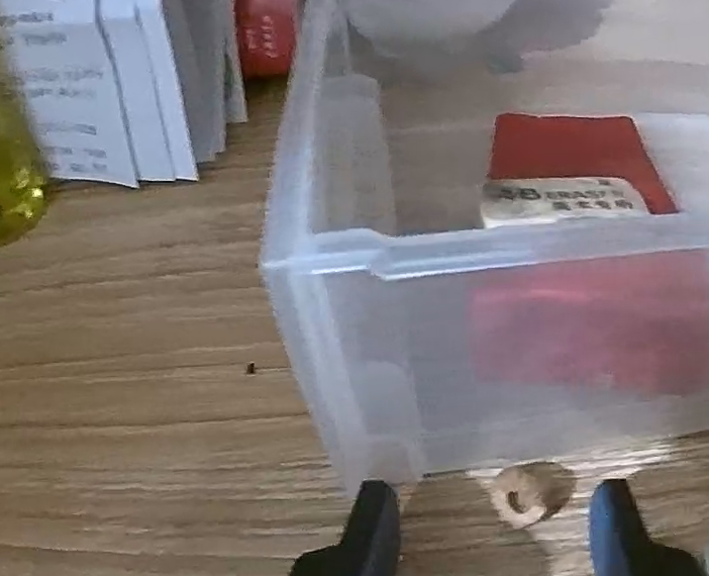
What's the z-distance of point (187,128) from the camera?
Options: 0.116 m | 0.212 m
0.212 m

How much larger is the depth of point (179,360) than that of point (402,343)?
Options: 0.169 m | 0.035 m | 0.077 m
0.077 m

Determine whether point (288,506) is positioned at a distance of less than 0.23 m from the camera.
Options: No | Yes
Yes

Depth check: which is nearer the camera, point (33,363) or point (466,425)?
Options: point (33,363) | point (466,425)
point (466,425)

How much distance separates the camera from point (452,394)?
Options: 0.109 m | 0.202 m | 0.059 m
0.109 m

